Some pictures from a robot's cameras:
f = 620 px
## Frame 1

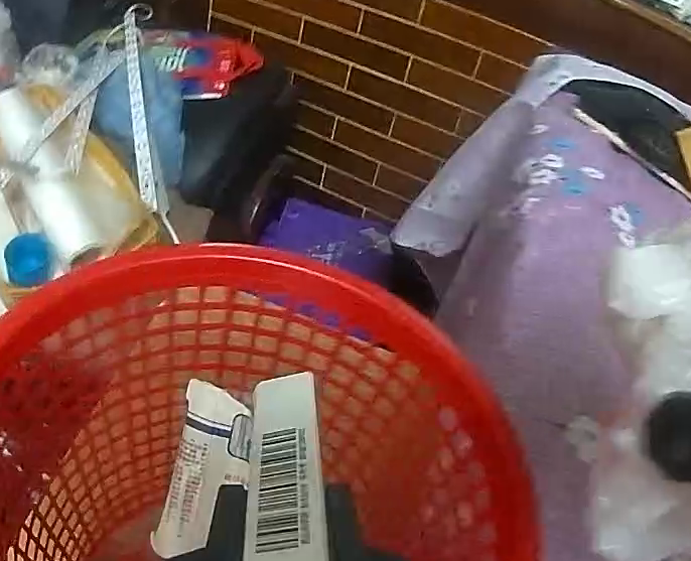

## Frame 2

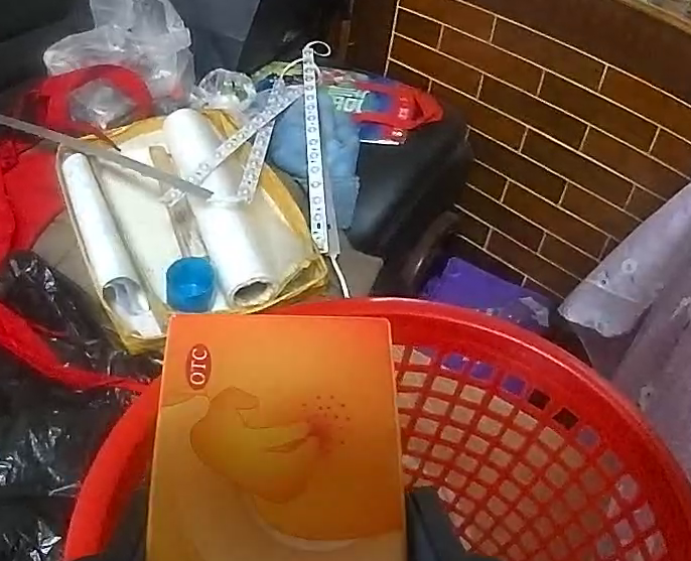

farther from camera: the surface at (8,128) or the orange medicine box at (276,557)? surface at (8,128)
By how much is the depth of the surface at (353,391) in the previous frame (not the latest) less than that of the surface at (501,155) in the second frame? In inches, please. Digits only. 30.3
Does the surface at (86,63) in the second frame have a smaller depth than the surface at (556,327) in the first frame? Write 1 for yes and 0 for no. 0
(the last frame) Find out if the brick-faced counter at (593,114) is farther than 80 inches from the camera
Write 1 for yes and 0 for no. 0
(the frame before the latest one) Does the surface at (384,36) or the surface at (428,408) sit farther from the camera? surface at (384,36)
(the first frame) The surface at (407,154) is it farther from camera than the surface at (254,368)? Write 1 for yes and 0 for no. 1
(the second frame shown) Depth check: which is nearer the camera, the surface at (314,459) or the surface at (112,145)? surface at (314,459)
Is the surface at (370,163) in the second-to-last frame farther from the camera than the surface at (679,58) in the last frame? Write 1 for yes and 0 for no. 1
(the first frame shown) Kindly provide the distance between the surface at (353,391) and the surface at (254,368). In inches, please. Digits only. 1.9
